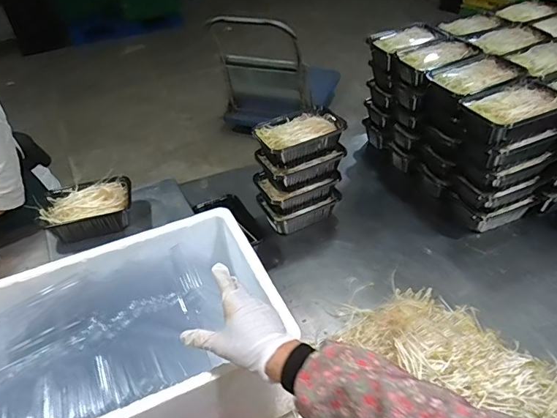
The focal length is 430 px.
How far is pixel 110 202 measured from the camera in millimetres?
843

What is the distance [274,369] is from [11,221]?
2.887ft

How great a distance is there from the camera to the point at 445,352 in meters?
0.688

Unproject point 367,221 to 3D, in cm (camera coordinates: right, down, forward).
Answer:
(21.7, 3.1, 105.2)

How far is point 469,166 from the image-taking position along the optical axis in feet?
3.016

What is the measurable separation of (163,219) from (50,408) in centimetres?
41.9

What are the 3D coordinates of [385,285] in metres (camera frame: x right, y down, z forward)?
(0.221, 0.157, 0.889)

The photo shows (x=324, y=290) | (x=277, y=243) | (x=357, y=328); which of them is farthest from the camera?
(x=277, y=243)

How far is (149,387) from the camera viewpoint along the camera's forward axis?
560mm

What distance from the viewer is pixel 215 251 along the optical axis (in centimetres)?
80.0

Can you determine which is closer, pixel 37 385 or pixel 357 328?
pixel 37 385

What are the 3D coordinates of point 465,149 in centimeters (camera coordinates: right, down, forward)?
(39.2, -12.4, 90.9)

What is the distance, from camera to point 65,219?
0.827 meters

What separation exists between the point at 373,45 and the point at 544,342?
0.758 meters

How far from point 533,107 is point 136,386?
2.710 ft

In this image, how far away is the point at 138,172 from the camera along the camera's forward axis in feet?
8.679

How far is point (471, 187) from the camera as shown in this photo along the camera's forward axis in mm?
944

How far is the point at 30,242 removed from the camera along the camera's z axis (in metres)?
1.037

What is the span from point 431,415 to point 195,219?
510 mm

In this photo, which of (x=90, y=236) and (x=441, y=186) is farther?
(x=441, y=186)

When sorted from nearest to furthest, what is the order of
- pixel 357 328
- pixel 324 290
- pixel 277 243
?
1. pixel 357 328
2. pixel 324 290
3. pixel 277 243

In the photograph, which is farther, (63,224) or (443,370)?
(63,224)

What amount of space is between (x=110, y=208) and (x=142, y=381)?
0.387 meters
